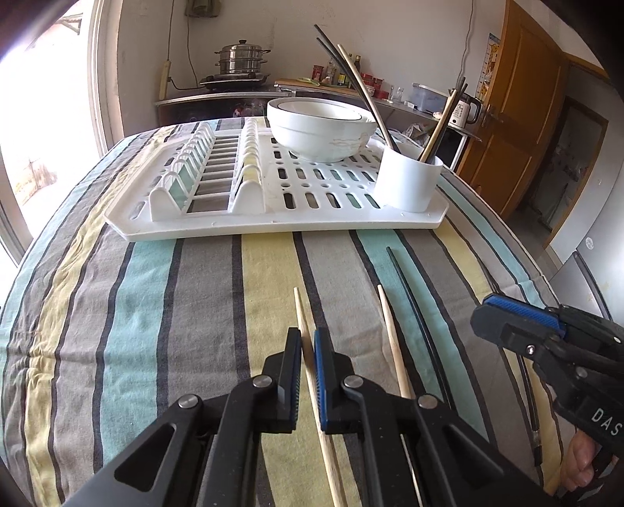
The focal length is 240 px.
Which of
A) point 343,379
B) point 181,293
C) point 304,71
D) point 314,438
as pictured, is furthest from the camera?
point 304,71

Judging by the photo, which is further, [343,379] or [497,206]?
[497,206]

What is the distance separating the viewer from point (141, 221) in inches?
7.08

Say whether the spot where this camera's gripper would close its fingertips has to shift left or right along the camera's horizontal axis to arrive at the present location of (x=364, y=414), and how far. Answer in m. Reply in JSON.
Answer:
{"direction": "right", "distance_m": 0.017}

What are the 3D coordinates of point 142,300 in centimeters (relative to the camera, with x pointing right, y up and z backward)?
(-12.1, -2.0, -14.3)

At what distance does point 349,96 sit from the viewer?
921 mm

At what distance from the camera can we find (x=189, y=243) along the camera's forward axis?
18.5 cm

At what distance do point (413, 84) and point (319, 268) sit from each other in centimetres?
165.6

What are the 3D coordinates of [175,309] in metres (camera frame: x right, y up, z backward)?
(-0.091, -0.025, -0.144)

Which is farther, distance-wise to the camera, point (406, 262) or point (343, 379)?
point (406, 262)

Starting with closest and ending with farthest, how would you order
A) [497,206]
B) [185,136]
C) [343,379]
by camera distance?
1. [343,379]
2. [185,136]
3. [497,206]

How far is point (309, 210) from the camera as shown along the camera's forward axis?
222mm

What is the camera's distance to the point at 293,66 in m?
1.099

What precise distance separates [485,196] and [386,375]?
1942 millimetres

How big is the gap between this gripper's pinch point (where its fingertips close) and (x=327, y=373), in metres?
0.048

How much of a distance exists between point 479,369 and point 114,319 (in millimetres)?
277

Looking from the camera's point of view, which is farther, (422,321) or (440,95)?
(440,95)

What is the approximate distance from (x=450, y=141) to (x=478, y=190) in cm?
43.6

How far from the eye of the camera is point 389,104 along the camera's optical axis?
100.1cm

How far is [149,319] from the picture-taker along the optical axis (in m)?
0.136

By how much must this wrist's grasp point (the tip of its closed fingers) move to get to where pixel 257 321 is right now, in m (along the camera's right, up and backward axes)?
(-0.033, 0.004, -0.018)

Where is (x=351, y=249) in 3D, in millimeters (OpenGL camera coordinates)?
(36, 21, -205)

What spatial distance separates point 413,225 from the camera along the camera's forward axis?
0.722 ft

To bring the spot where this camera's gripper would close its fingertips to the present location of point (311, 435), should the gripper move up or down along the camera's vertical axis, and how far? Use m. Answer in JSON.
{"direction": "down", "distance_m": 0.053}

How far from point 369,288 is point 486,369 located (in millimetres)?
122

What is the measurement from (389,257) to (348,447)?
0.157m

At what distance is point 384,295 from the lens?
0.172m
